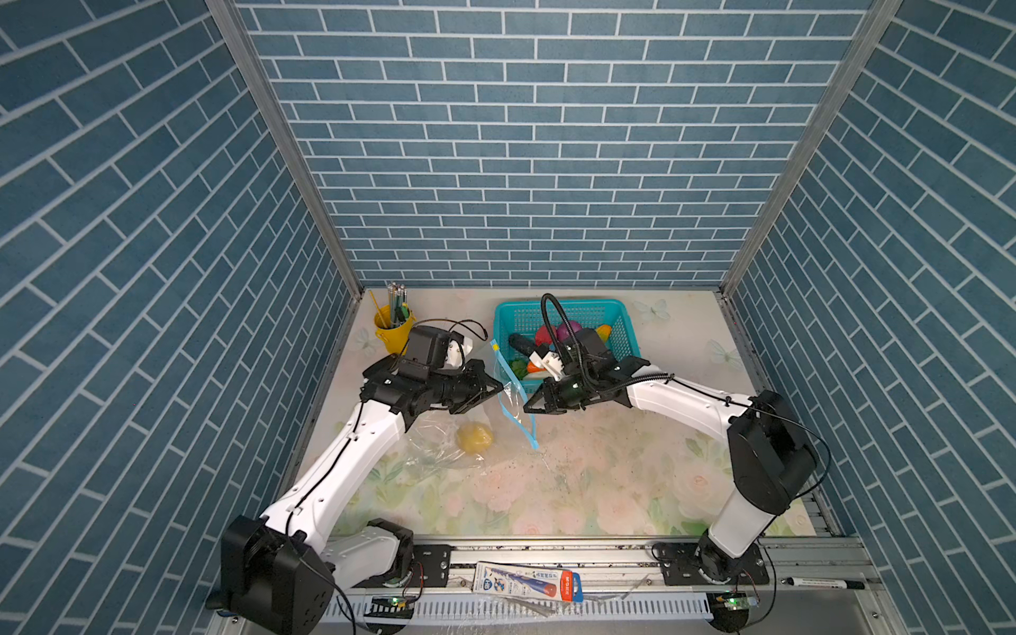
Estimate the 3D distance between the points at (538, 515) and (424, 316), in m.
0.626
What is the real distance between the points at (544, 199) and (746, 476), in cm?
78.1
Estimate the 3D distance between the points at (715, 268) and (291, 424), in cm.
126.2
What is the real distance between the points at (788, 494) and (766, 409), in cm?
10.2
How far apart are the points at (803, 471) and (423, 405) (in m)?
0.511
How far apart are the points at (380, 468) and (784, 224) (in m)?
1.164
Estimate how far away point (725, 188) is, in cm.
100.6
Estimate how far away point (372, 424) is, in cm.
50.7
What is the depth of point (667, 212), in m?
1.059
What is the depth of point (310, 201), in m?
0.995
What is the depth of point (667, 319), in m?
1.170
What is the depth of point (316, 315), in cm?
105.4
